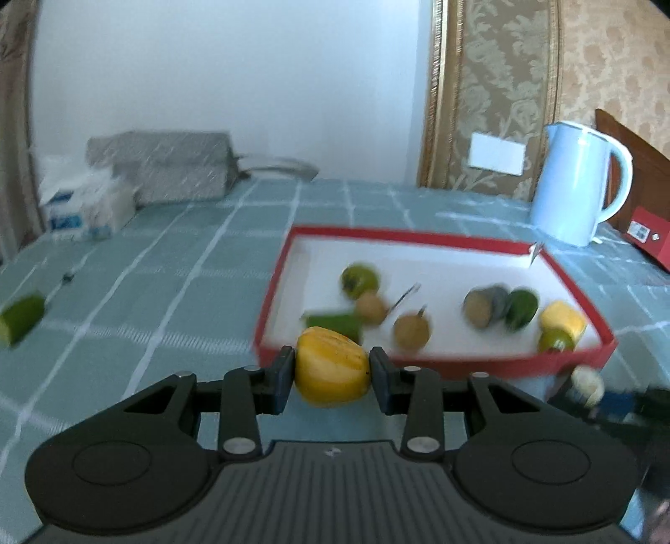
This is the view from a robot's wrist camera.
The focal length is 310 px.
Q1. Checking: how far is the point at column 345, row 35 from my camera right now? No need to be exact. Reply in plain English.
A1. 609 mm from the camera.

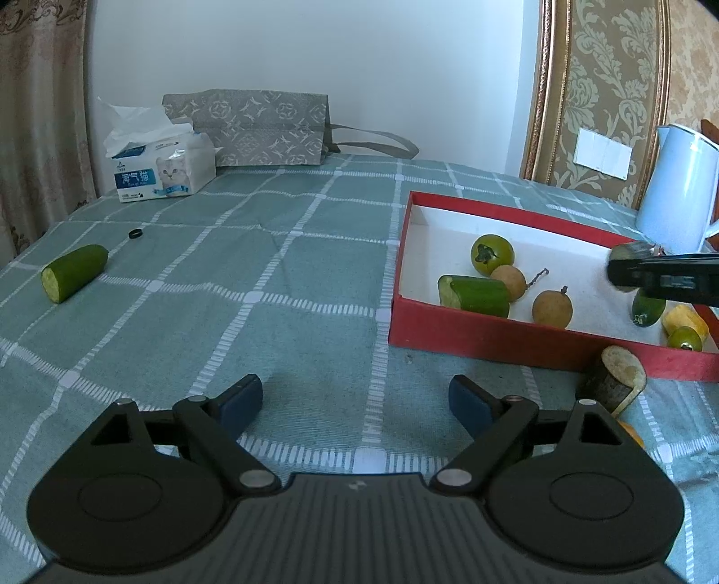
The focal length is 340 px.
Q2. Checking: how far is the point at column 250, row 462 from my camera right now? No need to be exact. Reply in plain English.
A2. 65 mm from the camera.

